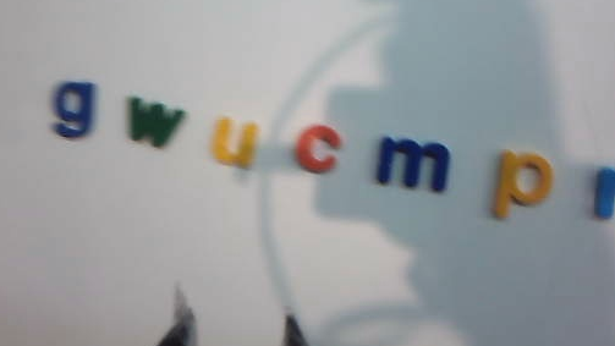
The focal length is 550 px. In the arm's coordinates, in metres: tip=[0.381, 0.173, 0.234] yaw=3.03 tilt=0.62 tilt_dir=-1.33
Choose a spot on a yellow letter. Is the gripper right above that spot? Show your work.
Yellow letter: at (514, 161)
Where the gripper would land: (365, 194)
Error right in the picture ≈ 0.069 m
Error up in the picture ≈ 0.019 m
Picture right, in the arm's axes = (cos(yaw), sin(yaw)) = (cos(3.03), sin(3.03)) = (-0.994, 0.111)
Picture up, in the arm's axes = (-sin(yaw), cos(yaw)) = (-0.111, -0.994)
Move = error right · picture right + error up · picture up = 0.069 · (-0.994, 0.111) + 0.019 · (-0.111, -0.994) = (-0.071, -0.011) m
Goal = tip + move = (0.381, 0.173) + (-0.071, -0.011) = (0.310, 0.162) m
Distance to move = √((-0.071)² + (-0.011)²) = 0.072 m
Lined up (within 0.02 m)? 0.072 ≥ 0.02, so no
